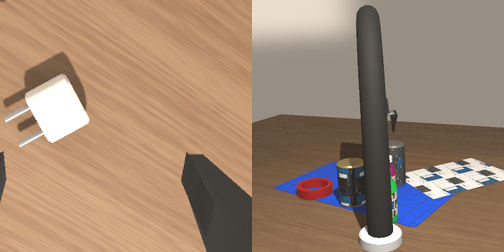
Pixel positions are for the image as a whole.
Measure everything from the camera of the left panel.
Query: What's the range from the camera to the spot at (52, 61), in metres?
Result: The camera is 0.215 metres from the spot at (52, 61).
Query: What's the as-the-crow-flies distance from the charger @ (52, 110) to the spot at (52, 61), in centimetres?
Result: My estimate is 3.6 centimetres.
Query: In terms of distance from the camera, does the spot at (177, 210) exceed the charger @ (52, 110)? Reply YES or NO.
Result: YES
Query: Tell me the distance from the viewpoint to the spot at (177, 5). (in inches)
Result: About 9.1 inches.
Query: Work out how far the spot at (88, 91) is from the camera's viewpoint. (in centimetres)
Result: Approximately 22.7 centimetres.
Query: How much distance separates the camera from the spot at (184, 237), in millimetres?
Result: Roughly 274 millimetres.
